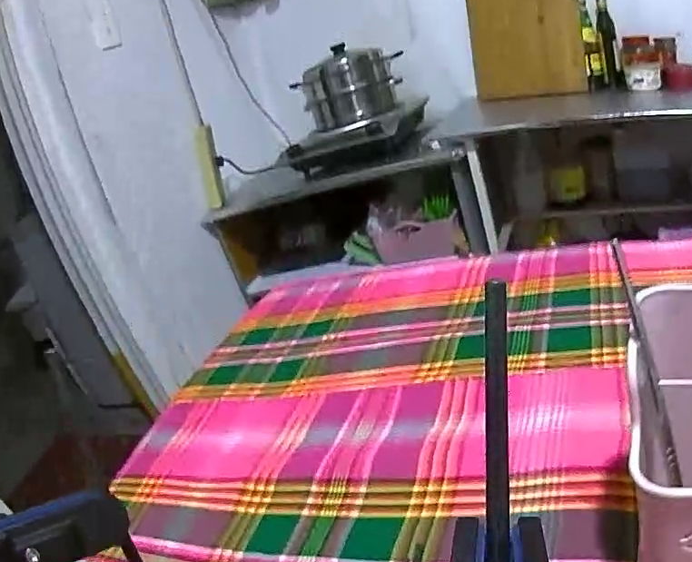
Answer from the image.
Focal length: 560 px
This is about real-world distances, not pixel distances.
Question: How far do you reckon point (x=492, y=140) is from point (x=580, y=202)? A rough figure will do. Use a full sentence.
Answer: A string stretched from point (x=492, y=140) to point (x=580, y=202) would measure 1 ft.

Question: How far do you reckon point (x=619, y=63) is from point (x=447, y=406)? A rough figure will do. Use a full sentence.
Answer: A string stretched from point (x=619, y=63) to point (x=447, y=406) would measure 4 ft.

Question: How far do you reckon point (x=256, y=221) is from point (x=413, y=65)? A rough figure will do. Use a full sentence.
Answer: A string stretched from point (x=256, y=221) to point (x=413, y=65) would measure 2 ft.

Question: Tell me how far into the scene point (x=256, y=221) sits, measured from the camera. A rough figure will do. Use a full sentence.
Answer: Point (x=256, y=221) lies at roughly 5 ft from the camera.

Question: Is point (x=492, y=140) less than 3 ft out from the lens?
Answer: No

